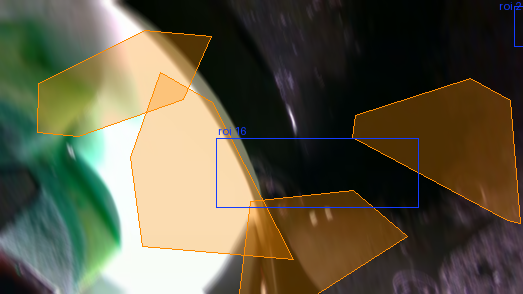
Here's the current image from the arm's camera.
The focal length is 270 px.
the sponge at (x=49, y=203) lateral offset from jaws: 9.8 centimetres left
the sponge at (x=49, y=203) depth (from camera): 12.2 centimetres
